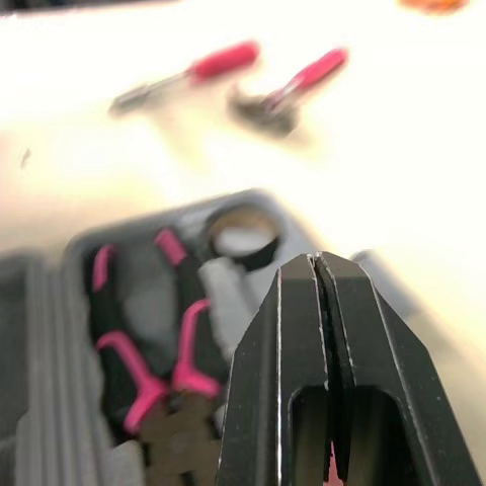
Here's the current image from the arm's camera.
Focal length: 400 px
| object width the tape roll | 43 millimetres |
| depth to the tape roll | 231 millimetres |
